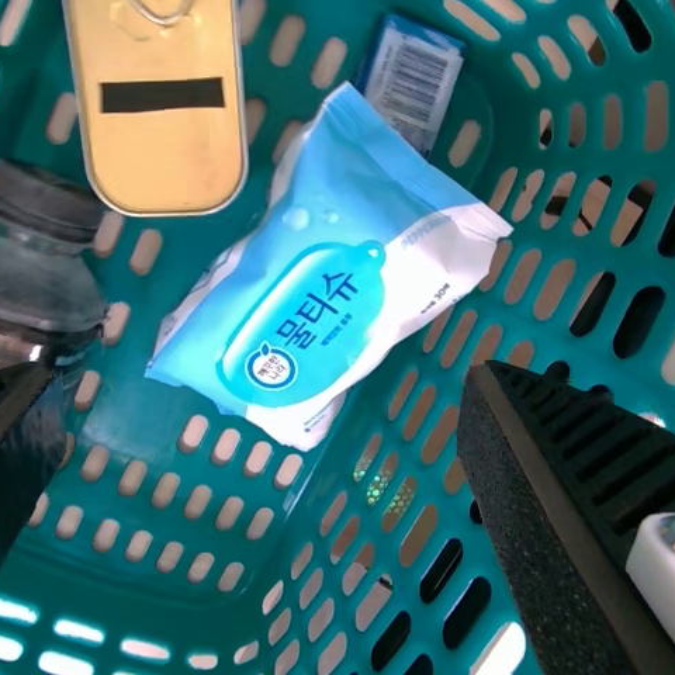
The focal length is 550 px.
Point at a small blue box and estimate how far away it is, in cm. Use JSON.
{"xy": [408, 85], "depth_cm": 21.7}
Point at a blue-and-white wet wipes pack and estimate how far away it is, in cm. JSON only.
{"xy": [319, 281], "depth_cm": 19.2}
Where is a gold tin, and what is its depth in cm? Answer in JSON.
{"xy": [162, 113], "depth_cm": 18.9}
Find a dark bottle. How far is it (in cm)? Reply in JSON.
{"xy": [13, 281], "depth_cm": 19.1}
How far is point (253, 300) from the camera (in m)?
0.196
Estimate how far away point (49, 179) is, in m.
0.194
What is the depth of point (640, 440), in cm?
8.5
